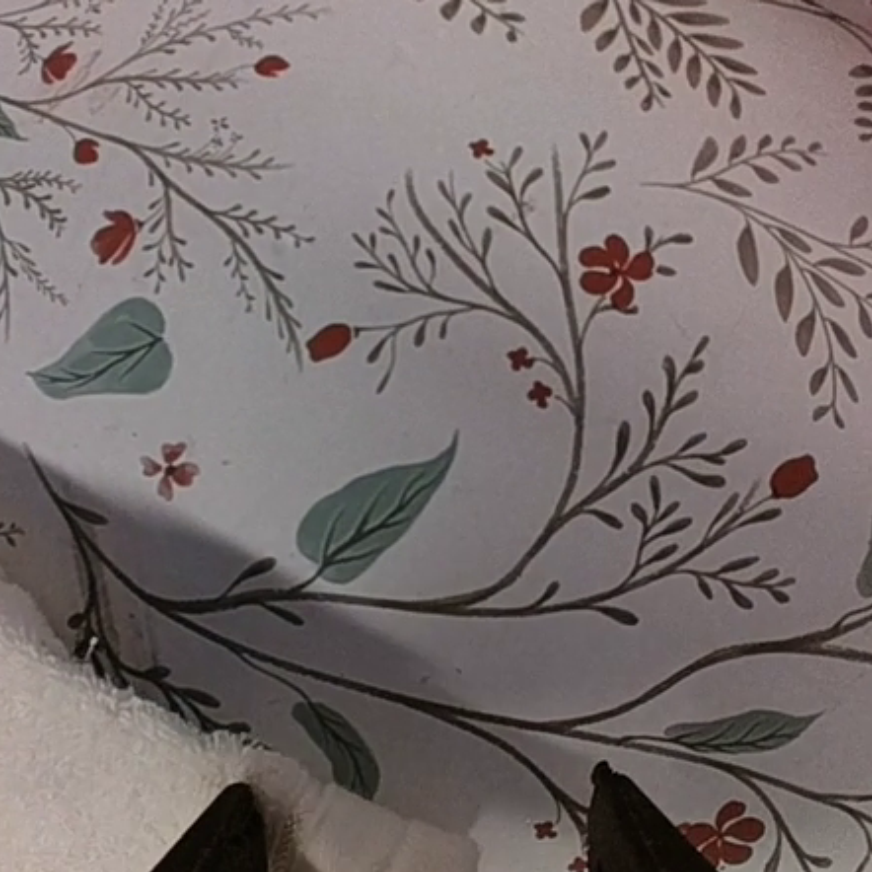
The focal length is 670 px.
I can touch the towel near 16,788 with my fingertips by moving 82 mm left, 17 mm down and 9 mm forward.
